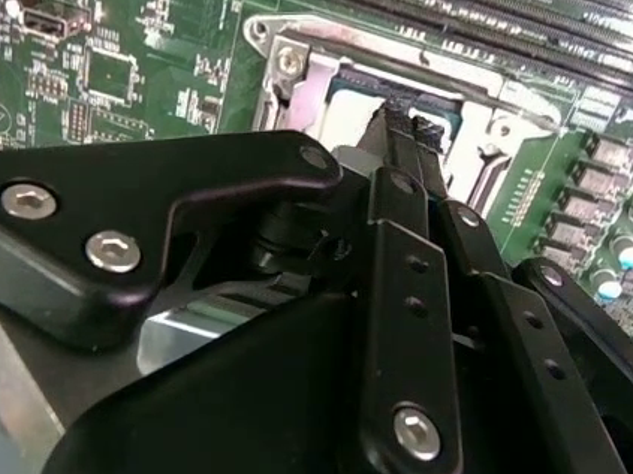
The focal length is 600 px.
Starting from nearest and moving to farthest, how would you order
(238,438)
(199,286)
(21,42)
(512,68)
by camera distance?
(238,438) → (199,286) → (512,68) → (21,42)

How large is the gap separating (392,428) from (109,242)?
0.131 ft

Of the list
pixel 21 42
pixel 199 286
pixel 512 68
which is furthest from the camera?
pixel 21 42

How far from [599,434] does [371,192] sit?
56 millimetres

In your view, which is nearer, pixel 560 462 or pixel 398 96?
pixel 560 462

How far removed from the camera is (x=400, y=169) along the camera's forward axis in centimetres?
13.4

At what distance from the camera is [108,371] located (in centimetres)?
7.3

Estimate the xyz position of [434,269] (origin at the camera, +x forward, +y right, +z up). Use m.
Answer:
(0.093, 0.019, -0.005)

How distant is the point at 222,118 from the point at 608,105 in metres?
0.124

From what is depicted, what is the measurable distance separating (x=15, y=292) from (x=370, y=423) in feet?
0.142

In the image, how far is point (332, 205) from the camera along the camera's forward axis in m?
0.112

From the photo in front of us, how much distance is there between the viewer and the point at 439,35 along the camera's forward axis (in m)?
0.170

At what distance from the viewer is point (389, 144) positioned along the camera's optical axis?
14.0 cm

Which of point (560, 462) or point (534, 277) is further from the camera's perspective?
point (534, 277)

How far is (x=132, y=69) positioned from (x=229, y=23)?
0.124 ft

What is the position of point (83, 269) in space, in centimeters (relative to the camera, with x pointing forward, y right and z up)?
(7.0, -2.6, -0.4)

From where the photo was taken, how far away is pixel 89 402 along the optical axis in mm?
69

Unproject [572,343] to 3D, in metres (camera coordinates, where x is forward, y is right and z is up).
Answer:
(0.106, 0.046, -0.019)

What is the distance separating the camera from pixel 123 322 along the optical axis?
0.239 feet

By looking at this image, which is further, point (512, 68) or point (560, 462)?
point (512, 68)

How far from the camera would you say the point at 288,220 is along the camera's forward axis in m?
0.107

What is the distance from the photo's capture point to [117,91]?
199 mm

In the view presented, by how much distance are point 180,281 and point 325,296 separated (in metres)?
0.025
